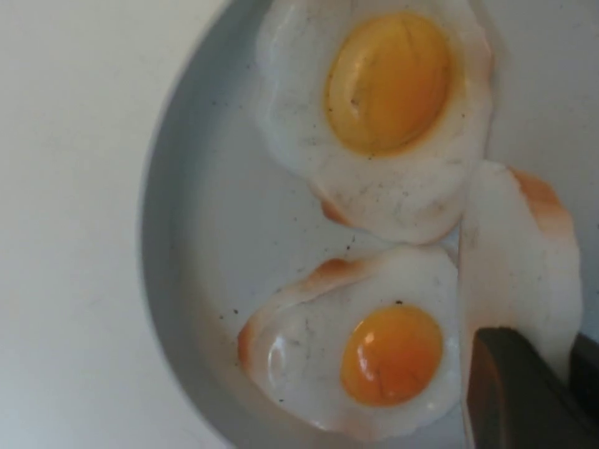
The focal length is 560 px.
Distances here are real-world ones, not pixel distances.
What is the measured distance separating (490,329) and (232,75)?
9.3cm

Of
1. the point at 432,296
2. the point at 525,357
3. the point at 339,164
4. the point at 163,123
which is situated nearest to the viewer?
the point at 525,357

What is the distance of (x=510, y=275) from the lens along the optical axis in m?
0.124

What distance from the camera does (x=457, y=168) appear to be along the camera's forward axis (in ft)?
0.581

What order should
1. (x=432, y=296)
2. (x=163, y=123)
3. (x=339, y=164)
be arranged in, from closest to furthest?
(x=163, y=123)
(x=339, y=164)
(x=432, y=296)

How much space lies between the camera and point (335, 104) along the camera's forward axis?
0.159 meters

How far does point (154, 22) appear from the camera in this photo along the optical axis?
0.501ft

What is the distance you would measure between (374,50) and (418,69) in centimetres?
1.4

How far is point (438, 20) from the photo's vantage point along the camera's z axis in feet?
0.533

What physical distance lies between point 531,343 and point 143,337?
0.384 feet

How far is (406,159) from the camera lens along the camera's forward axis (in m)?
0.170

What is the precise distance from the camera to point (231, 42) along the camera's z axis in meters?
0.146

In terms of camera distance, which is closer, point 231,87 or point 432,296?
point 231,87

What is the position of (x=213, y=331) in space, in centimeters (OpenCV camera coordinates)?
(-2.7, 3.4, 17.7)

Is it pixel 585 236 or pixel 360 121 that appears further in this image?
pixel 585 236

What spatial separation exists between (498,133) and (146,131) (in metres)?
0.110

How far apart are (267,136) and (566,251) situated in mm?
84

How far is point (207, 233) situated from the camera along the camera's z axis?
167 millimetres

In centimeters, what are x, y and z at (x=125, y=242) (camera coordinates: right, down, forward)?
(-5.1, 0.5, 16.7)

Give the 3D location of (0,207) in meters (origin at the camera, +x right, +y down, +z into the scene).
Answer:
(-0.082, -0.005, 0.156)

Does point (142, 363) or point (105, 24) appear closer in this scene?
point (105, 24)

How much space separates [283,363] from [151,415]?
46 mm

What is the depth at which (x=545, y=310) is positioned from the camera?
0.107 meters
